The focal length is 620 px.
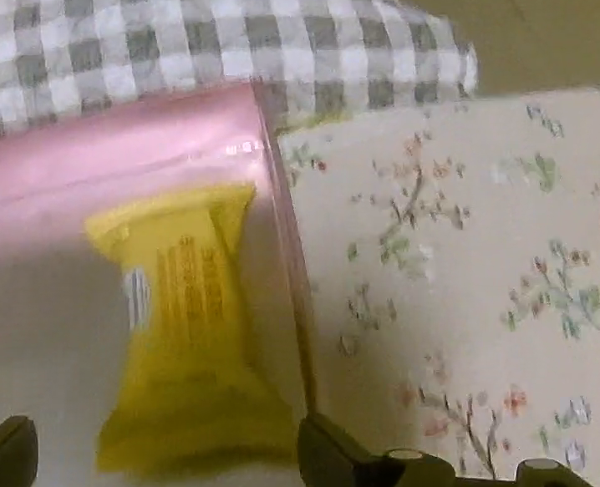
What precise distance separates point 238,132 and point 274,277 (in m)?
0.083

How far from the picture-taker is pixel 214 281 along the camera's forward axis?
0.732ft

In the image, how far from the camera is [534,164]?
30.4 centimetres

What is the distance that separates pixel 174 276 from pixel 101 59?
14.6 centimetres

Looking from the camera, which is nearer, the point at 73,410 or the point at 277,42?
the point at 73,410

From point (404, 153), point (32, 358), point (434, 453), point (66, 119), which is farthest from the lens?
point (404, 153)

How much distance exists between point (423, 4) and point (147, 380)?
93.2 centimetres

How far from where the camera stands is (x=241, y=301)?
0.734 ft

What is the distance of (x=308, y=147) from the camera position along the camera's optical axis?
0.319m

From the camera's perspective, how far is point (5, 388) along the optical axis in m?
0.251

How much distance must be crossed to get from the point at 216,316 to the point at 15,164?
0.529ft

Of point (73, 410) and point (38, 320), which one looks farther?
point (38, 320)

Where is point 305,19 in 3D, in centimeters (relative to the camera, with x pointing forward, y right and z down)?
(31.4, 0.6, -11.8)

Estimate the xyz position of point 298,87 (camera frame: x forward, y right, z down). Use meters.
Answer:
(0.319, 0.001, -0.081)

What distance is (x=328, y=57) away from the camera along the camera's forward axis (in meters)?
0.318

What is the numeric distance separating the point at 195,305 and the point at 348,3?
197 millimetres

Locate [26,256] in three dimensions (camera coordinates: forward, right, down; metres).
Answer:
(0.295, -0.139, 0.005)

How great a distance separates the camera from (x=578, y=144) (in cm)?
31.0

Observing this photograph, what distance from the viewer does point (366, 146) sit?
317 millimetres

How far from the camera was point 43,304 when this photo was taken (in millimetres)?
276

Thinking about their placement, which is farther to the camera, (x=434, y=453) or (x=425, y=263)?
(x=425, y=263)

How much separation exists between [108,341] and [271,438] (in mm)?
92

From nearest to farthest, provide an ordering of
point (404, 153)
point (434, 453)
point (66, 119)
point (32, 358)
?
point (434, 453) < point (32, 358) < point (66, 119) < point (404, 153)
